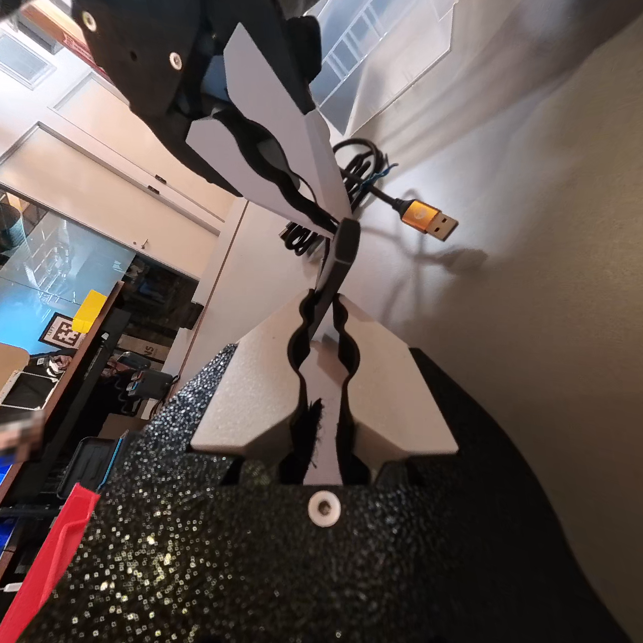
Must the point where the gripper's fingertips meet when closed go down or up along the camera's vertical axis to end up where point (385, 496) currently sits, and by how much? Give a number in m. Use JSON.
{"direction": "down", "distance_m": 0.049}

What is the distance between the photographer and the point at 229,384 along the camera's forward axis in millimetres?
80

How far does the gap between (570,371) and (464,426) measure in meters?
0.061

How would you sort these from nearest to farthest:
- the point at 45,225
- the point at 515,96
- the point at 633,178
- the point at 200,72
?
1. the point at 633,178
2. the point at 200,72
3. the point at 515,96
4. the point at 45,225

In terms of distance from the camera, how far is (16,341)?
2744 millimetres

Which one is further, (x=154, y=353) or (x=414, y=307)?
(x=154, y=353)

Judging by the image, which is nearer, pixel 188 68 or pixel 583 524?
pixel 583 524

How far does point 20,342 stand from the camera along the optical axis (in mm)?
2764

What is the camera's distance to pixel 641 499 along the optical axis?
7.5 cm

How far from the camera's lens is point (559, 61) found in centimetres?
15.5

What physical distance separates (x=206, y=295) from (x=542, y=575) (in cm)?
61.4

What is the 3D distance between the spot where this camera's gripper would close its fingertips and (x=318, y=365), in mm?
72

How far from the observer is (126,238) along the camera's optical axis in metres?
3.586

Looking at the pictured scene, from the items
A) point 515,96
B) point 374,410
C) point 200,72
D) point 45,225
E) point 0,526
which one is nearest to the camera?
point 374,410

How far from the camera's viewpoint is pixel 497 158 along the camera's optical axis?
0.524 ft

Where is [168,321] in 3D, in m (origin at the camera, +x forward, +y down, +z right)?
(3.823, 0.002, -2.162)

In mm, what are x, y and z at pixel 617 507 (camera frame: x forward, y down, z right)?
(78, 54, 85)

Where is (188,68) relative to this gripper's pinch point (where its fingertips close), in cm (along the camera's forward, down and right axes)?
(-2.6, -10.3, -6.2)

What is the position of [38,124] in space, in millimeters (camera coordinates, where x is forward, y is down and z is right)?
(3217, -2351, -3377)

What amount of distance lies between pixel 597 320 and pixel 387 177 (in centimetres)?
19.7

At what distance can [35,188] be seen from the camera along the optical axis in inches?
121.06

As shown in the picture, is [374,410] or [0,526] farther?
[0,526]

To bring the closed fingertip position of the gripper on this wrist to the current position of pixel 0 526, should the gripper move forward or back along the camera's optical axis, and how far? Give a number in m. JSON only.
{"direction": "forward", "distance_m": 1.065}

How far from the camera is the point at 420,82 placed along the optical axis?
26.6 cm

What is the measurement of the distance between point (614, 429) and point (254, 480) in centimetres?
10.9

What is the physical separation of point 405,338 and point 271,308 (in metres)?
0.189

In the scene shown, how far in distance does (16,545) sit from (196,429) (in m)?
1.831
